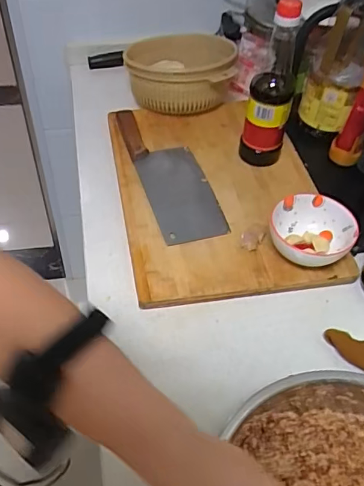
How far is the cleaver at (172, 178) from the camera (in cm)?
75.3
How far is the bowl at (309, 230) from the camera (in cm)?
63.9
